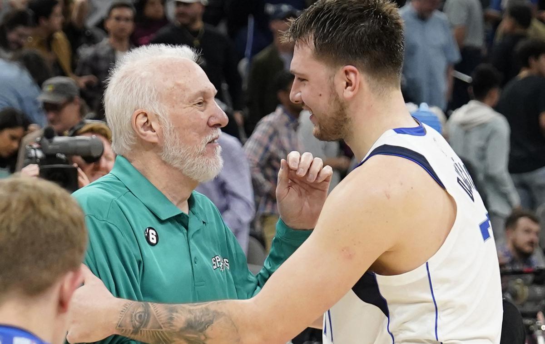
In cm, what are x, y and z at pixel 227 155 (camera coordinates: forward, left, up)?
(1212, 31, 11)

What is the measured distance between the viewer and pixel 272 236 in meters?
13.5

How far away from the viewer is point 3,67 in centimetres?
1406

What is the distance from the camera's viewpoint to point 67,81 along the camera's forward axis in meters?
13.2

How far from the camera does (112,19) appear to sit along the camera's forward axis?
662 inches

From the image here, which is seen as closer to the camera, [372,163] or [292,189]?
[372,163]

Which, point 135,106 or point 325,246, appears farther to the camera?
point 135,106

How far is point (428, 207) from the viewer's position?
5.01 meters

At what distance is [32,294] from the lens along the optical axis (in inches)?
137

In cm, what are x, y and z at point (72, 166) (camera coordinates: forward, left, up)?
(772, 88, 2)

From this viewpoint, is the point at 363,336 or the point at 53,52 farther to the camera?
the point at 53,52

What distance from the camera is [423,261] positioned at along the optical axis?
16.5 ft

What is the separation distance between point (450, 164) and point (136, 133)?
126 centimetres

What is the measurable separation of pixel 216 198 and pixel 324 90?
6798 mm

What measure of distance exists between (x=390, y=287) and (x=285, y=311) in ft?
1.07

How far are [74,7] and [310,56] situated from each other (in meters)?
13.9

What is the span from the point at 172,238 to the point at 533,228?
345 inches

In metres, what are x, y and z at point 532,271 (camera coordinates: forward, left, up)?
(10.48, -1.55, -0.59)

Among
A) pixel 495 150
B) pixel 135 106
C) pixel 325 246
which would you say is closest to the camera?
pixel 325 246

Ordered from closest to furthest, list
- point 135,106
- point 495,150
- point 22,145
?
point 135,106 < point 22,145 < point 495,150

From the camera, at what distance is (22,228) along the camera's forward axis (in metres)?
3.46

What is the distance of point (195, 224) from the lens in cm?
621

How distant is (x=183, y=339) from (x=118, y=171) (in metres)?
1.09
